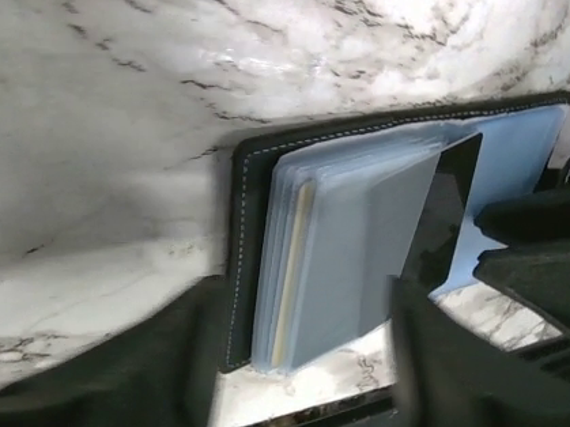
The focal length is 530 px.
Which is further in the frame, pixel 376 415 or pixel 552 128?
pixel 376 415

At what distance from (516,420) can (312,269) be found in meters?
0.13

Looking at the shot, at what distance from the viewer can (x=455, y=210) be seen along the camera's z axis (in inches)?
8.17

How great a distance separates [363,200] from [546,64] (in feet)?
0.33

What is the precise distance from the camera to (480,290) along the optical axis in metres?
0.29

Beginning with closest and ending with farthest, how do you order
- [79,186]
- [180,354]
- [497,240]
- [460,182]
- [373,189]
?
[180,354]
[79,186]
[373,189]
[460,182]
[497,240]

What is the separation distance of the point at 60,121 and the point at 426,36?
109 mm

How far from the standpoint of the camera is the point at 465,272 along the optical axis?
9.80 inches

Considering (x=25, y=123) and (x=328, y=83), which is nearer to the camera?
(x=25, y=123)

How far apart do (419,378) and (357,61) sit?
9.5cm

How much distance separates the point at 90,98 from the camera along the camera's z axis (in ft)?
0.42

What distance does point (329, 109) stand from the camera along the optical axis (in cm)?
16.4

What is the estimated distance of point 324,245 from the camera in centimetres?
17.2

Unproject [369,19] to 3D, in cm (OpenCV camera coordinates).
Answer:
(2.4, -5.5, 15.2)

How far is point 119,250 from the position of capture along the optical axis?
158 millimetres

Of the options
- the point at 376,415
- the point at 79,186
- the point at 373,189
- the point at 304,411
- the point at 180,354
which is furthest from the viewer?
the point at 376,415

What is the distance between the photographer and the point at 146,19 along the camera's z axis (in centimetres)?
12.4

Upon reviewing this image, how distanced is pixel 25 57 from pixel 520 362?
11.4 cm

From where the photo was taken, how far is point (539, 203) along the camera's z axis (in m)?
0.21

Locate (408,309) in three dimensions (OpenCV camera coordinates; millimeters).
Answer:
(29, 22, 121)

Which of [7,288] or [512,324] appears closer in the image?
[7,288]

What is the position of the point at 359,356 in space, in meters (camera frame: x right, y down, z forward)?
(0.038, 0.073, 0.269)

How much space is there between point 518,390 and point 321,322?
0.432 ft
